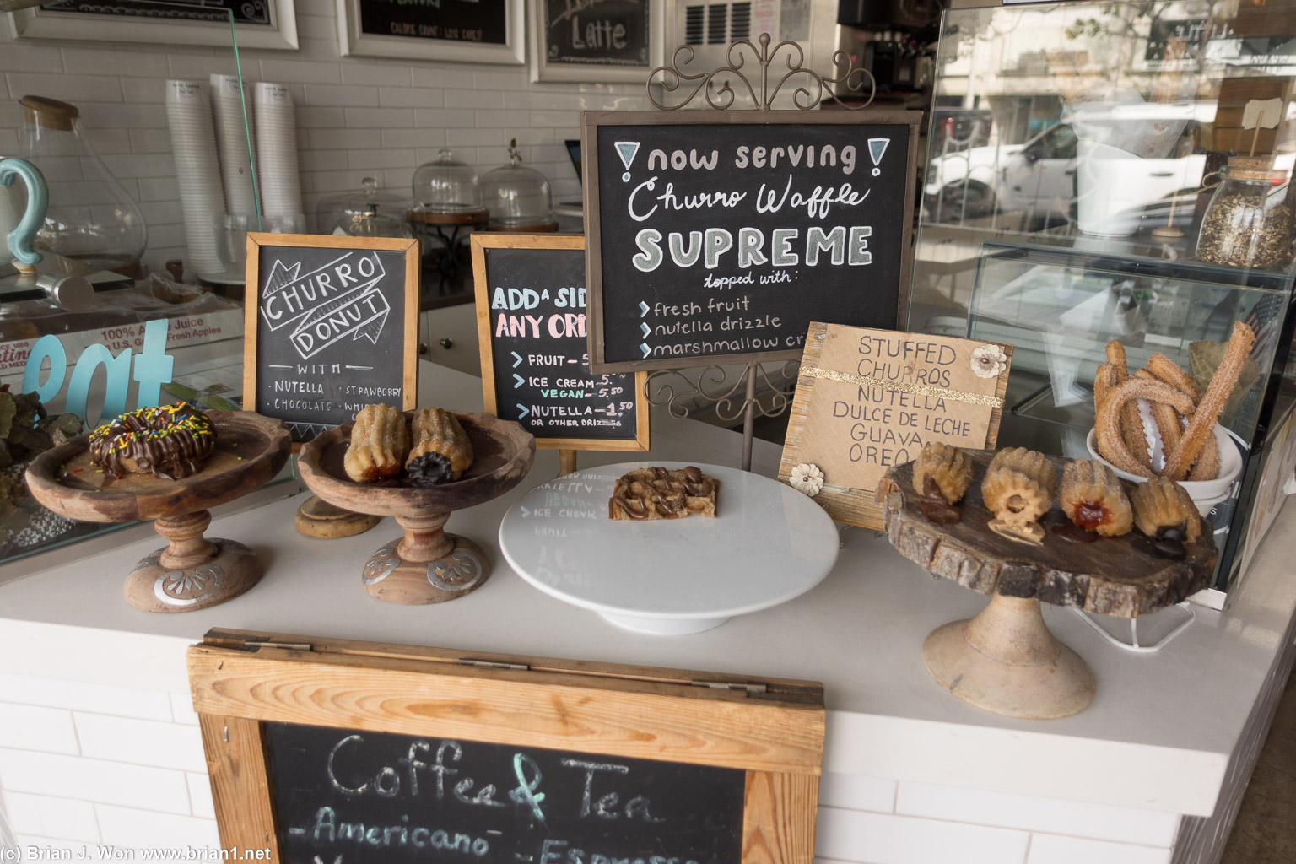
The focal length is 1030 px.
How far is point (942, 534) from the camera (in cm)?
79.3
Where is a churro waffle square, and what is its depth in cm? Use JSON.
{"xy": [664, 494], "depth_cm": 101.3}
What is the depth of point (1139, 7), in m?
1.164
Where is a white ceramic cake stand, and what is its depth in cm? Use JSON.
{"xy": [670, 551], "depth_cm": 94.0}
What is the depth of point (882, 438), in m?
1.073
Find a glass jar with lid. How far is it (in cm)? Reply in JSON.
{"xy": [79, 191], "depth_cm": 110.4}
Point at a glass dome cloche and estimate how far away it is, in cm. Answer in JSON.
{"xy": [364, 213], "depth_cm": 231.9}
